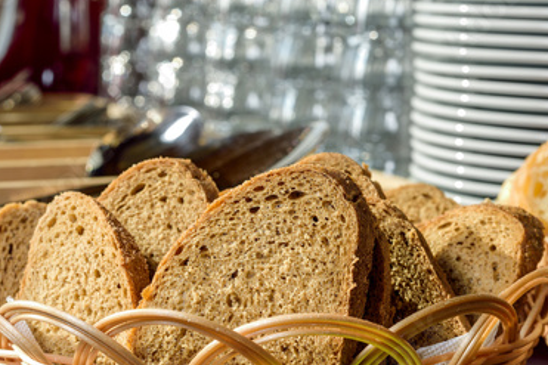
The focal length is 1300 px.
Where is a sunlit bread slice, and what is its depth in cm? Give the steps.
Position in the image: (268, 269)
Edges: (135, 346), (368, 210)
Size in pixels = sqrt((368 - 135)^2 + (346 - 210)^2) = 270 px
Real size ≈ 10.5 cm
Distance = focal length * real size / size in pixels = 1300 * 10.5 / 270 = 50.6 cm
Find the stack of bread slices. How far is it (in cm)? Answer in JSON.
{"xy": [253, 256], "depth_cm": 50.7}
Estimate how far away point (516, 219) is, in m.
0.57
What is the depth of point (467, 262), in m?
0.57
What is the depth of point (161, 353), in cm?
50.3
